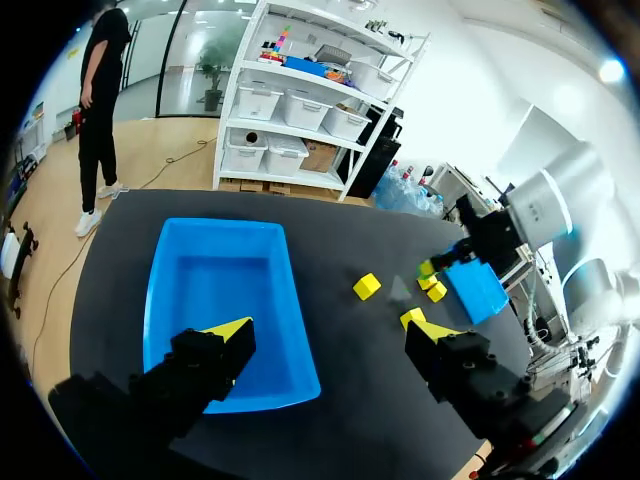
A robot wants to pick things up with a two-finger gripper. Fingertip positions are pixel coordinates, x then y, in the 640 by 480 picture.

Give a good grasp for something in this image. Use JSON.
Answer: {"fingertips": [[357, 277], [375, 298]]}

